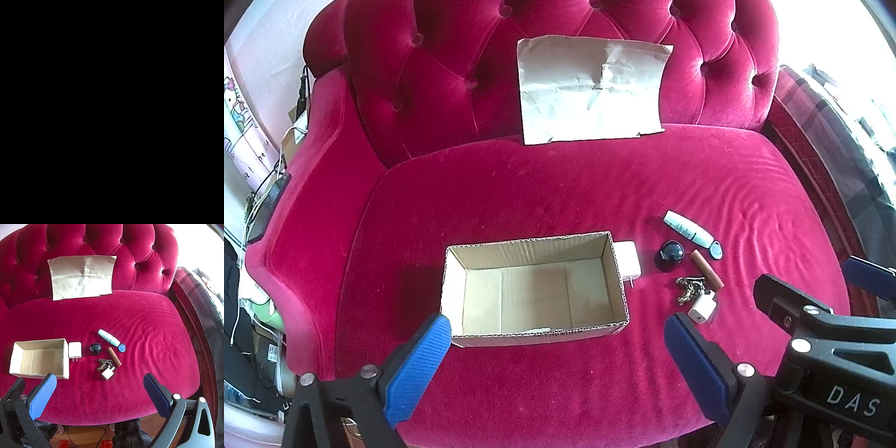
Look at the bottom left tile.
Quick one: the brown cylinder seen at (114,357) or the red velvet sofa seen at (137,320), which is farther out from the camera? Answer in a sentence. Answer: Of the pair the red velvet sofa seen at (137,320) and the brown cylinder seen at (114,357), the one farther out is the red velvet sofa.
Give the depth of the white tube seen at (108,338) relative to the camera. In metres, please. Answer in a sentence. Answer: The scene depth at the white tube seen at (108,338) is 0.380 m.
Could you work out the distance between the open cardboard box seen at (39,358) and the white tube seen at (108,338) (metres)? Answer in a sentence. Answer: The real-world distance between the open cardboard box seen at (39,358) and the white tube seen at (108,338) is approximately 0.269 m.
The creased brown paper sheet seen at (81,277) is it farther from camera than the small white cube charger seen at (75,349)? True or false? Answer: true
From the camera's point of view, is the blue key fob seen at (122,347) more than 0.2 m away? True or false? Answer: true
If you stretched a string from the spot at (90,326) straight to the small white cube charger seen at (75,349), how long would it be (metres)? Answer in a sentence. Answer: The actual distance between the spot at (90,326) and the small white cube charger seen at (75,349) is close to 0.119 m.
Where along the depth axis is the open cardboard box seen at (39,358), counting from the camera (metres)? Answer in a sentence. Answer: Relative to the camera, the open cardboard box seen at (39,358) sits at a depth of 0.318 m.
